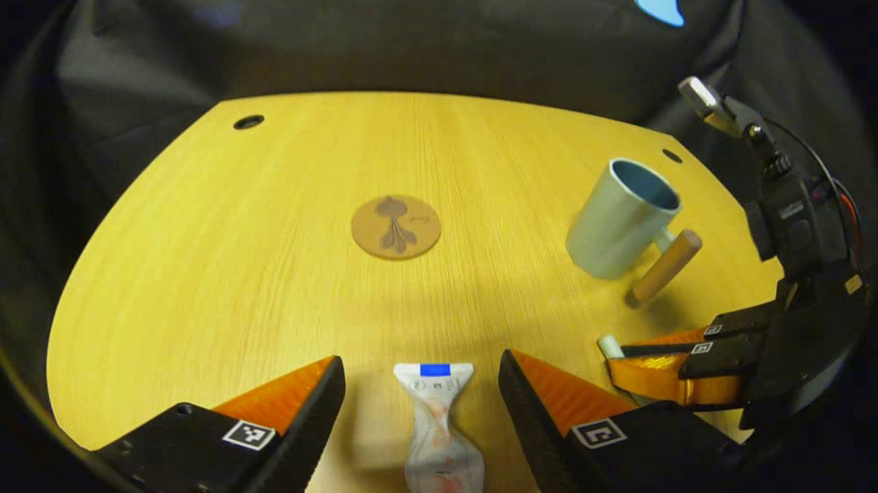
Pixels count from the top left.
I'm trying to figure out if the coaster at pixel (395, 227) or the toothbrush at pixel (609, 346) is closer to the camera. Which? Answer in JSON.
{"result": "toothbrush"}
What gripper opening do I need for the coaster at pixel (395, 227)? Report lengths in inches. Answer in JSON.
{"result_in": 3.2}
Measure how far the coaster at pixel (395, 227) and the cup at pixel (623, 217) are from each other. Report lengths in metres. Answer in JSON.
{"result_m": 0.195}
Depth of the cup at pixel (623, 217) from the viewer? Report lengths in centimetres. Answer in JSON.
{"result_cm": 20.1}
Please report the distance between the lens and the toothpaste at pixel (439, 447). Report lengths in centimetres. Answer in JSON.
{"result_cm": 13.4}
